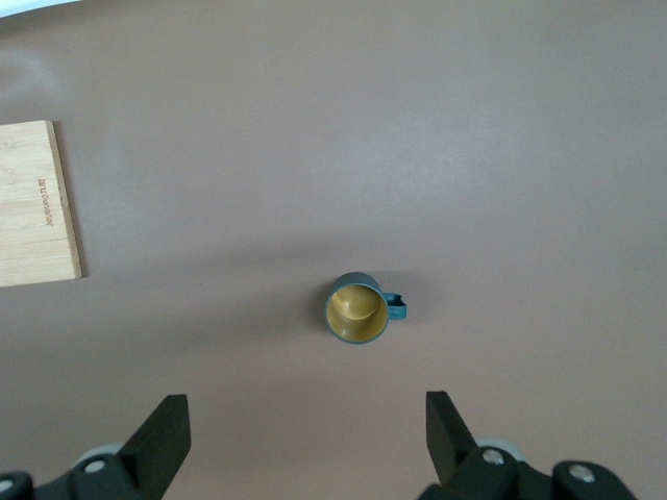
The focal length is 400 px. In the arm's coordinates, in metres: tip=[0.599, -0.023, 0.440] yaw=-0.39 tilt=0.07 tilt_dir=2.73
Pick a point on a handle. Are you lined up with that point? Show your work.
Handle: at (394, 301)
Going straight down, the gripper lands at: (347, 257)
Offset right in the picture ≈ 0.068 m
Offset up in the picture ≈ -0.063 m
Picture right, in the arm's axes = (cos(yaw), sin(yaw)) = (cos(-0.39), sin(-0.39)) = (0.925, -0.380)
Picture up, in the arm's axes = (-sin(yaw), cos(yaw)) = (0.380, 0.925)
Move = offset right × picture right + offset up × picture up = 0.068 × (0.925, -0.380) + (-0.063) × (0.380, 0.925) = (0.039, -0.084) m
Goal = tip + move = (0.599, -0.023) + (0.039, -0.084) = (0.638, -0.107) m
Distance to move = √(0.039² + (-0.084)²) = 0.093 m
Lined up (within 0.02 m)? 0.093 ≥ 0.02, so no
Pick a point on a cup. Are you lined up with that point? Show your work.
Cup: at (360, 309)
Going straight down, the gripper lands at: (347, 257)
Offset right in the picture ≈ 0.019 m
Offset up in the picture ≈ -0.077 m
Picture right, in the arm's axes = (cos(yaw), sin(yaw)) = (cos(-0.39), sin(-0.39)) = (0.925, -0.380)
Picture up, in the arm's axes = (-sin(yaw), cos(yaw)) = (0.380, 0.925)
Move = offset right × picture right + offset up × picture up = 0.019 × (0.925, -0.380) + (-0.077) × (0.380, 0.925) = (-0.012, -0.078) m
Goal = tip + move = (0.599, -0.023) + (-0.012, -0.078) = (0.587, -0.101) m
Distance to move = √((-0.012)² + (-0.078)²) = 0.079 m
Lined up (within 0.02 m)? 0.079 ≥ 0.02, so no
